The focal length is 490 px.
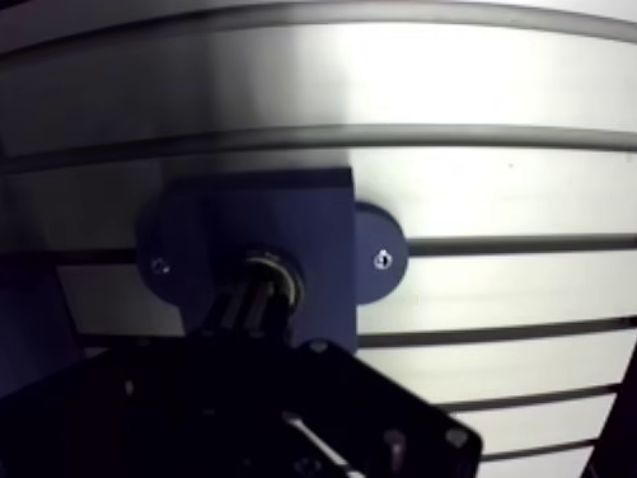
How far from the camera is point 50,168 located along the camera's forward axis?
201mm

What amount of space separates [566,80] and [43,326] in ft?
0.912

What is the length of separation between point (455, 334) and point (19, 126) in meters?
0.234

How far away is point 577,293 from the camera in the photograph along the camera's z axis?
0.217 metres

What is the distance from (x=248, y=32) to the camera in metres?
0.173

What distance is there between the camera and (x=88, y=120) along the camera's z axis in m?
0.189

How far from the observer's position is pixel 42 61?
178 millimetres

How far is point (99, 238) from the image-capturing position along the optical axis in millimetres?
213

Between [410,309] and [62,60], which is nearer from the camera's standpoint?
[62,60]

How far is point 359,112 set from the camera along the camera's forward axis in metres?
0.185

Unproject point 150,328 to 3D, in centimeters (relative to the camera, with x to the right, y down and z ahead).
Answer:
(-8.5, 4.5, 23.4)

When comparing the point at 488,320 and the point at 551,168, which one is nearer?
the point at 551,168

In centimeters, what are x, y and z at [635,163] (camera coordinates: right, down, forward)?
(14.4, -3.6, 18.7)

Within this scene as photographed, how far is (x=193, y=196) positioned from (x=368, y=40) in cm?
8.8

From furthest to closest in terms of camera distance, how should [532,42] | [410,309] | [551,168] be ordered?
[410,309]
[551,168]
[532,42]

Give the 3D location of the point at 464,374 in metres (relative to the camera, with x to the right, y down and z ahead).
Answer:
(0.076, 0.071, 0.240)

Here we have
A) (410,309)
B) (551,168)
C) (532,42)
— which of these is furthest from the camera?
(410,309)

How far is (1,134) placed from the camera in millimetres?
192

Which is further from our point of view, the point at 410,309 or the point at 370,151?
the point at 410,309

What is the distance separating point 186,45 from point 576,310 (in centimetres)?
21.9

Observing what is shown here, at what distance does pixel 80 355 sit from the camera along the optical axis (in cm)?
24.1

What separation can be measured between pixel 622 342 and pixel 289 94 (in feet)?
0.716

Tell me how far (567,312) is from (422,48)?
0.484ft
